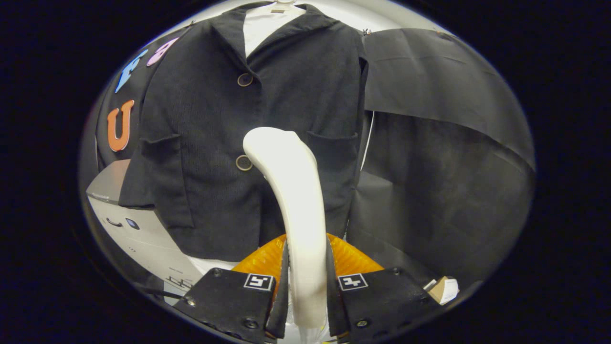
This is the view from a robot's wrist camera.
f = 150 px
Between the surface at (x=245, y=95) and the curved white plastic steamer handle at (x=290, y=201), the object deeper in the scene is the surface at (x=245, y=95).
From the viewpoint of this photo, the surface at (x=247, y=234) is 22.2 cm away.
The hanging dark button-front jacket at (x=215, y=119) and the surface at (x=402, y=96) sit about 70.3 cm from each other.
